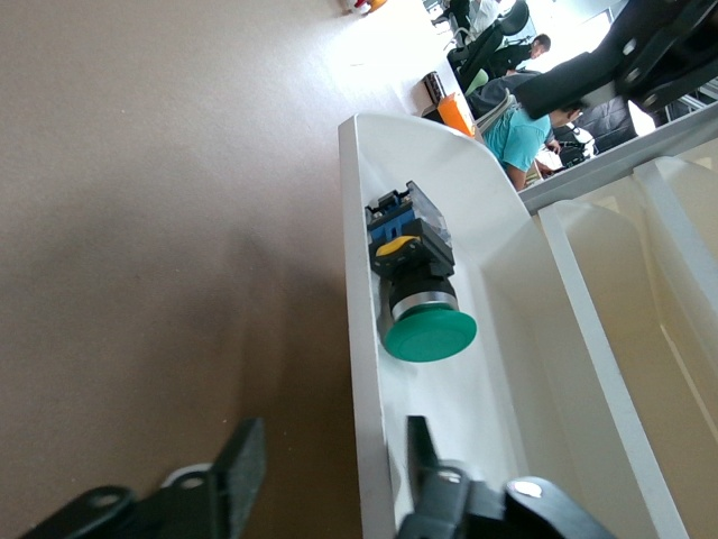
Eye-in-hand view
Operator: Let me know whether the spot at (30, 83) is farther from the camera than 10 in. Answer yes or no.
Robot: No
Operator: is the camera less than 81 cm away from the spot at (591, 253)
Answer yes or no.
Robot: Yes
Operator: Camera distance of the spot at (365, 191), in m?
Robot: Approx. 0.241 m
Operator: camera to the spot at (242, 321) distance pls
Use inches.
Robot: Approx. 9.2 in
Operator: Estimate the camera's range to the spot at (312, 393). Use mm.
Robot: Approx. 261 mm
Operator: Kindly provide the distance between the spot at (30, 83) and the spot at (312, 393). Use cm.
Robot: Approx. 20.2 cm
